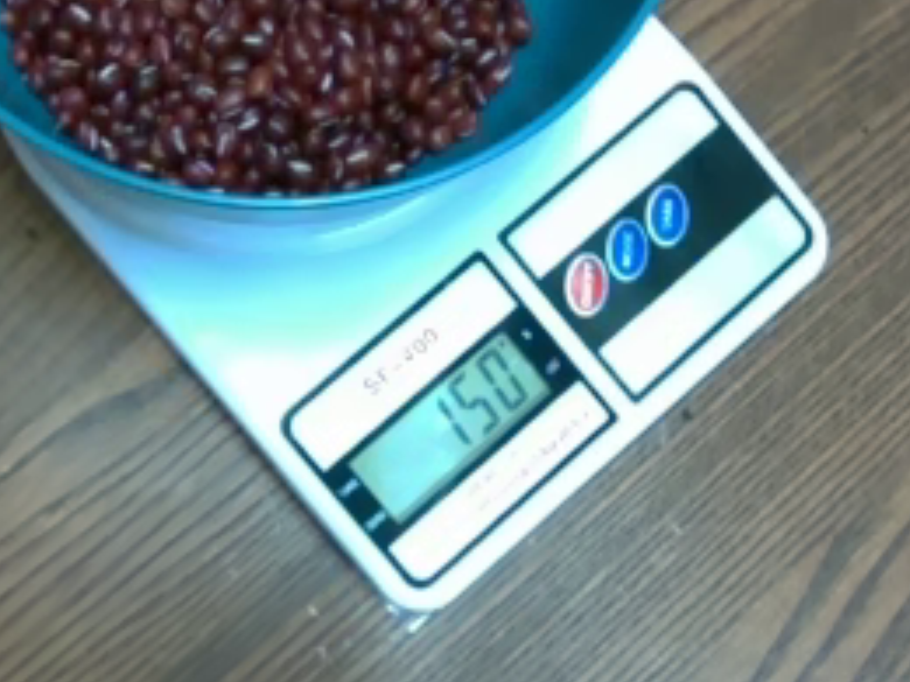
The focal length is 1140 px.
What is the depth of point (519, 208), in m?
0.290
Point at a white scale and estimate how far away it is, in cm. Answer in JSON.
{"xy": [442, 341], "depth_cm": 28.5}
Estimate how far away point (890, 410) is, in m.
0.309
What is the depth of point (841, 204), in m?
0.317
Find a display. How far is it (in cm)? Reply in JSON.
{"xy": [456, 421], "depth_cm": 28.5}
